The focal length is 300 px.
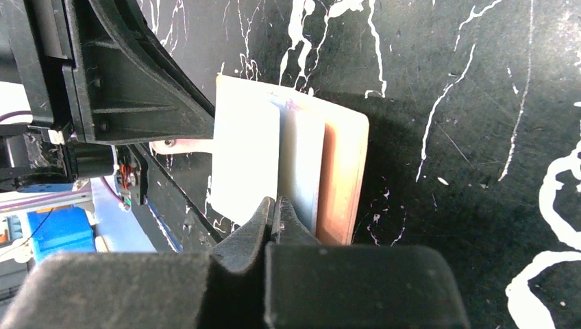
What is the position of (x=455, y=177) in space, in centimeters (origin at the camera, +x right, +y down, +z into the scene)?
(6.3, 0.4, 11.3)

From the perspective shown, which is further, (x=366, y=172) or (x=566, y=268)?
(x=366, y=172)

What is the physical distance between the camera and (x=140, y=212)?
0.424 meters

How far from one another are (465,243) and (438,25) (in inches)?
3.29

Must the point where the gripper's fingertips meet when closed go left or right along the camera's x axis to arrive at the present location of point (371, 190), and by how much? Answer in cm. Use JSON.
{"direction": "right", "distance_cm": 4.6}

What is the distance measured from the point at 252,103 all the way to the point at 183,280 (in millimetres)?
160

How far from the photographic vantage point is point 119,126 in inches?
7.56

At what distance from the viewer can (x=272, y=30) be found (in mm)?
174

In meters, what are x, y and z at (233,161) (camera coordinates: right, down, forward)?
(-0.038, -0.004, 0.201)

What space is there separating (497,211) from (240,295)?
99mm

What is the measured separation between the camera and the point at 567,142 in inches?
3.50

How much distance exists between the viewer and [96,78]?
16.7 centimetres

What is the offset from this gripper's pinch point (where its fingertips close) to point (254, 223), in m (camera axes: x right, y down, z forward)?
(-0.005, 0.002, -0.046)

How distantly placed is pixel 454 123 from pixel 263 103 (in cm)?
10.4

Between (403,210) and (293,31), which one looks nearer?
(403,210)

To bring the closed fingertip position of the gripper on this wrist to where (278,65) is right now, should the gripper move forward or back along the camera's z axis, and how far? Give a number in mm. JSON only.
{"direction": "forward", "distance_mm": 26}

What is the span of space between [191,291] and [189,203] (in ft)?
0.945

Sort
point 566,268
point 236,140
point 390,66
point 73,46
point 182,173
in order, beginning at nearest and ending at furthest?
point 566,268 → point 390,66 → point 73,46 → point 236,140 → point 182,173

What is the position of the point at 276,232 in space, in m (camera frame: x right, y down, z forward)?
(-0.005, 0.020, 0.094)

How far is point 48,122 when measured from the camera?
16.1cm

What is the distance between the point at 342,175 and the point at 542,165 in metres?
0.071

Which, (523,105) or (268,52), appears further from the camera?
(268,52)

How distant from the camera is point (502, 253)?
0.105 meters

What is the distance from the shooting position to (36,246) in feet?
2.178

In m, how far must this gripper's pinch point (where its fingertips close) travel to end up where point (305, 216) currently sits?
0.017

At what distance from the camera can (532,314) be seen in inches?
4.00

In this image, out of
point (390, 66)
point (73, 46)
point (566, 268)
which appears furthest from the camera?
point (73, 46)
